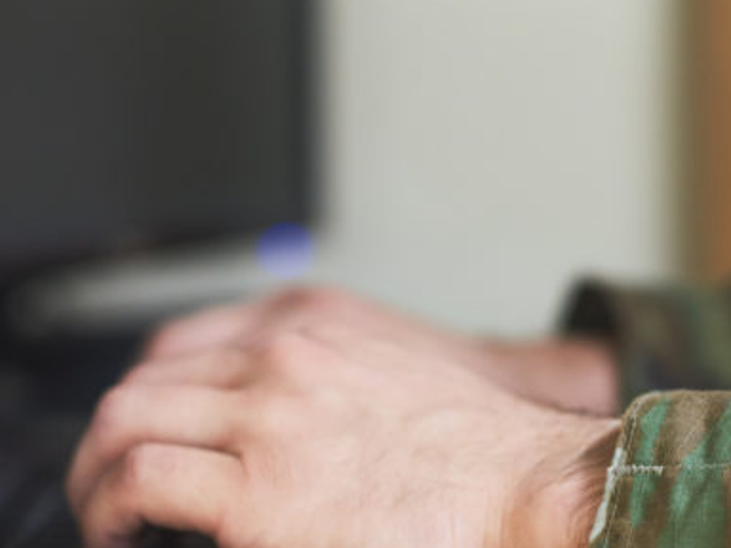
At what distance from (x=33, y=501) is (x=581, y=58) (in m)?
1.10

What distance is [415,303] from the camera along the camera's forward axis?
1.64 metres

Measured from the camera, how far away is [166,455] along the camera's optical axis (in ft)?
1.66

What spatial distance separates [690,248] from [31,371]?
2.62 feet

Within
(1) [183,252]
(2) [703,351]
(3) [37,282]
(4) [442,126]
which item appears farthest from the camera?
(4) [442,126]

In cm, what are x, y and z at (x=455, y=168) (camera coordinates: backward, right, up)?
(-162, 10, 11)

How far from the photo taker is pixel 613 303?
894mm

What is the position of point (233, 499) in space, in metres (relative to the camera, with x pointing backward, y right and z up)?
(-0.49, -0.04, -0.07)

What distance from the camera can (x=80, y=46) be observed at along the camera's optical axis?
42.0 inches

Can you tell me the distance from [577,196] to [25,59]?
0.77 meters

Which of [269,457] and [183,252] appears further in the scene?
[183,252]

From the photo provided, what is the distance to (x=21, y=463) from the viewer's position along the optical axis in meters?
0.73

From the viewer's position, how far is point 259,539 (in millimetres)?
480

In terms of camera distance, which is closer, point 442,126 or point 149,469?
point 149,469

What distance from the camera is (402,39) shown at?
1.61 meters

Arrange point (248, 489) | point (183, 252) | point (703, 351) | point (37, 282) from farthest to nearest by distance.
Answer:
point (183, 252) > point (37, 282) > point (703, 351) > point (248, 489)

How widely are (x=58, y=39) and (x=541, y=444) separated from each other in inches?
25.0

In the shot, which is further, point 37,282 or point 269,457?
point 37,282

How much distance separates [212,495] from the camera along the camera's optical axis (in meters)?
0.49

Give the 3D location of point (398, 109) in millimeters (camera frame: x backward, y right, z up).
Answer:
(-1624, 36, 178)

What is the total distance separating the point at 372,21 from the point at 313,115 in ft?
0.62

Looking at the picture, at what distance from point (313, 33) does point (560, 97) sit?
1.01 feet

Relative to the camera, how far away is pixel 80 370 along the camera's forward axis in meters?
1.10
